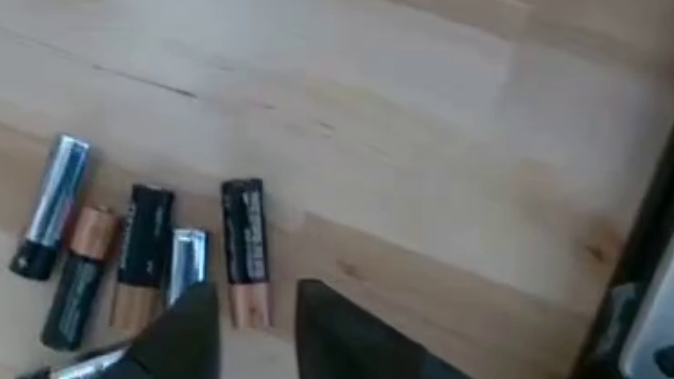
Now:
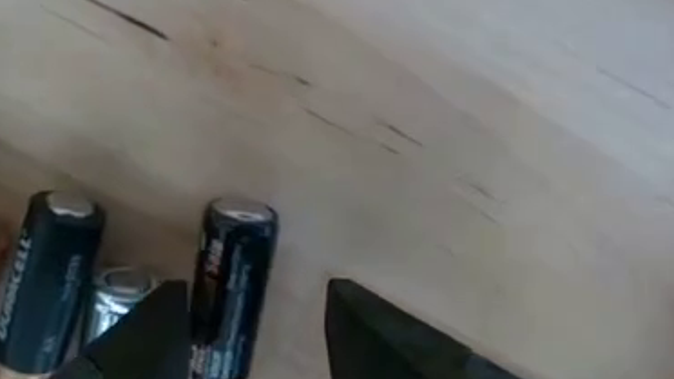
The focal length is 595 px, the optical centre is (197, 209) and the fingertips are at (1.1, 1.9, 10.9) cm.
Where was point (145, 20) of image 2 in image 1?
[185, 90]
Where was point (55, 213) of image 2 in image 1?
[148, 187]
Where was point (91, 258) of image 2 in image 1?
[168, 212]
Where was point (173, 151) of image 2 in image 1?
[207, 154]
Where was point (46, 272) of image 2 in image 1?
[145, 220]
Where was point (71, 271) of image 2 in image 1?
[158, 218]
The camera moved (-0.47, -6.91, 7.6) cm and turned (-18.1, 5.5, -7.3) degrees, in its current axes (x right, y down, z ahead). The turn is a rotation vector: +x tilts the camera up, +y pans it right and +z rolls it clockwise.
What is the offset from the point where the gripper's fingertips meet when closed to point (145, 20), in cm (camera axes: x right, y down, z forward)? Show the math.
Same point in image 1: (185, 90)
Lens distortion: small
Without the rotation = (185, 90) rotated by (18.1, -5.5, 7.3) degrees = (153, -132)
Parallax in y = -132 − 20 = -152 px
Pixels from centre = -132 − 209 = -341 px
Depth = (focal length × move down − pixels from centre × move ahead) / parallax = (595 × (-6.91) − (-341) × 7.6) / (-152) = (-4111.45 − (-2591.6)) / (-152) = -1519.85 / (-152) = 10.0 cm
Right of the camera = (x − centre x) × depth / focal length = (145 − 197) × 10.0 / 595 = -0.9 cm
Down from the camera = (y − centre y) × depth / focal length = (20 − 209) × 10.0 / 595 = -3.2 cm
Offset = (right, down, depth) − fingertips = (-0.9, -3.2, 10.0) − (1.1, 1.9, 10.9) = (-2.0, -5.1, -0.9) cm
Between the fingers? no
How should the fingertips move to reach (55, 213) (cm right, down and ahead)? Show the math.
Same point in image 1: (148, 187)
Lens distortion: small
Without the rotation = (148, 187) rotated by (18.1, -5.5, 7.3) degrees = (100, -22)
Parallax in y = -22 − 213 = -235 px
Pixels from centre = -22 − 209 = -231 px
Depth = (focal length × move down − pixels from centre × move ahead) / parallax = (595 × (-6.91) − (-231) × 7.6) / (-235) = (-4111.45 − (-1755.6)) / (-235) = -2355.85 / (-235) = 10.0 cm
Right of the camera = (x − centre x) × depth / focal length = (55 − 197) × 10.0 / 595 = -2.4 cm
Down from the camera = (y − centre y) × depth / focal length = (213 − 209) × 10.0 / 595 = 0.1 cm
Offset = (right, down, depth) − fingertips = (-2.4, 0.1, 10.0) − (1.1, 1.9, 10.9) = (-3.5, -1.8, -0.9) cm
Between the fingers? no
